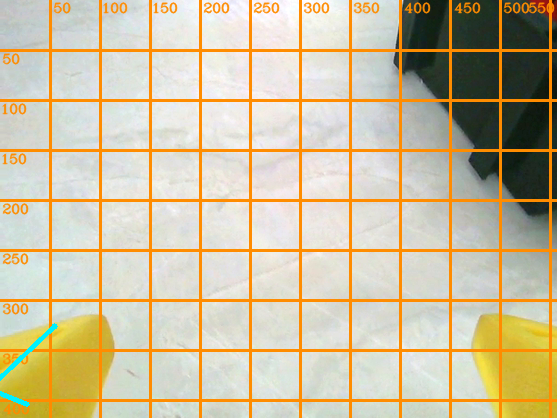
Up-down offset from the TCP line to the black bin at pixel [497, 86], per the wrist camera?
Around 1.8 in up, I think.
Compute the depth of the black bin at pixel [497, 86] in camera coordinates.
About 6.4 in.
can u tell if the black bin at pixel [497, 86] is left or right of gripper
I'm going with right.
